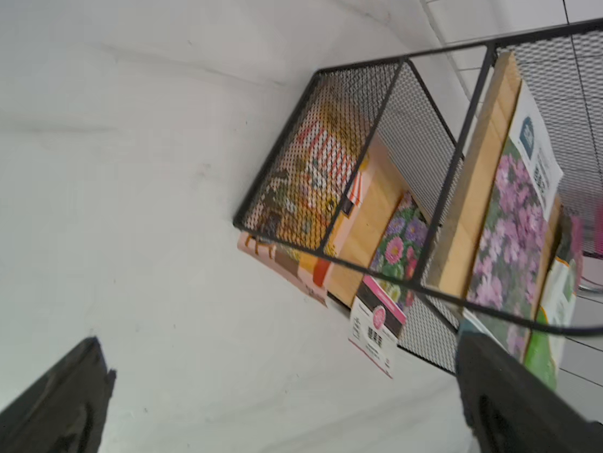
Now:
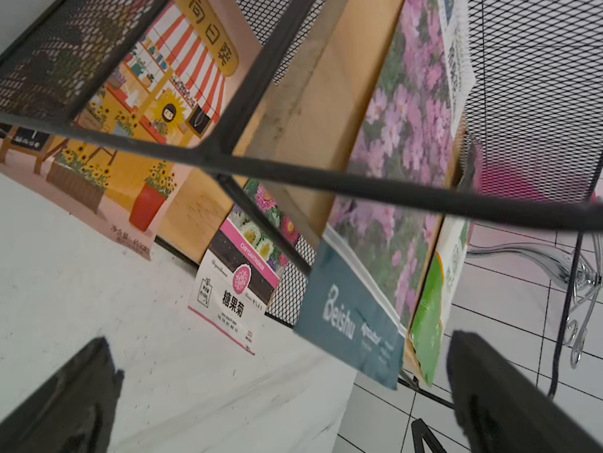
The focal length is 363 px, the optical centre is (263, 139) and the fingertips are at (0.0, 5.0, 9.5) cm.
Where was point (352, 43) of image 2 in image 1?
[468, 211]
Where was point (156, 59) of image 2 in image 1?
[323, 174]
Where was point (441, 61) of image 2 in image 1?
[528, 183]
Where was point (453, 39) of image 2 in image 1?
[536, 163]
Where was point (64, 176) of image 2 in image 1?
[280, 256]
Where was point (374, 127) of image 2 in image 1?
[484, 250]
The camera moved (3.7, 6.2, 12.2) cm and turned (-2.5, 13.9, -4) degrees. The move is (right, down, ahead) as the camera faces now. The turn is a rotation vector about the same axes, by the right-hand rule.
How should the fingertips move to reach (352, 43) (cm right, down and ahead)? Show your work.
Same point in image 1: (468, 211)
Lens distortion: small, but non-square pixels can throw off triangulation
Estimated depth ≈ 11.4 cm
Right of the camera ≈ 2.8 cm
Down from the camera ≈ -2.8 cm
Offset = (right, down, depth) - fingertips = (2.8, -2.8, 11.4) - (0.0, 5.0, 9.5) = (2.8, -7.8, 1.9) cm
If I closed now, would that point be between the fingertips? no
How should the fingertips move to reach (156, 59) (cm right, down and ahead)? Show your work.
Same point in image 1: (323, 174)
Lens distortion: small, but non-square pixels can throw off triangulation
Estimated depth ≈ 22.2 cm
Right of the camera ≈ -6.5 cm
Down from the camera ≈ -4.6 cm
Offset = (right, down, depth) - fingertips = (-6.5, -4.6, 22.2) - (0.0, 5.0, 9.5) = (-6.5, -9.6, 12.7) cm
If I closed now, would that point be between the fingertips? no
